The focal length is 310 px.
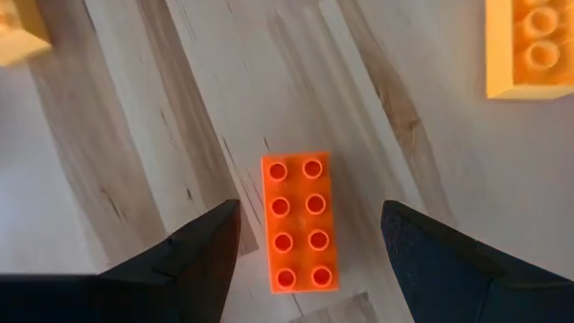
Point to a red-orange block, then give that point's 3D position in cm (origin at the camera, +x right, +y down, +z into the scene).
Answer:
(301,221), at (0.6, 2.5, 12.9)

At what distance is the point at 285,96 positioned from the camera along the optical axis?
0.160 metres

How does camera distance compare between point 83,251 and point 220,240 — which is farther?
point 83,251

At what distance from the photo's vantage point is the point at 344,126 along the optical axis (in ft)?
0.516

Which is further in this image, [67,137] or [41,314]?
[67,137]

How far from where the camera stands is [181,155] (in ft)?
0.530

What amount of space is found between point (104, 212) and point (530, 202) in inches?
8.45

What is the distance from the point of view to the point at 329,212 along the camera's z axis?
127mm

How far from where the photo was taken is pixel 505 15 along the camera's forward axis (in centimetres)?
14.2

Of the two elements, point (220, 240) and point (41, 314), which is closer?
point (41, 314)

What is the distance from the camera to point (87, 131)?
6.54 inches

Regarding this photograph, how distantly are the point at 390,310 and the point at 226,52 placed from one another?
154 millimetres

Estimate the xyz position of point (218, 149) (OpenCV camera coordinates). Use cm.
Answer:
(-3.6, -0.6, 16.1)

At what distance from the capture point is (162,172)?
0.162m

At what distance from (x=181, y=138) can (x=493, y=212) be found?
6.34 inches

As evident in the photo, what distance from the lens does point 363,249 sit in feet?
0.498

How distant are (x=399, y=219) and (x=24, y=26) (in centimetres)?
20.1

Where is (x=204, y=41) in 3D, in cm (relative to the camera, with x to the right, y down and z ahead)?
(-4.4, -6.4, 16.6)
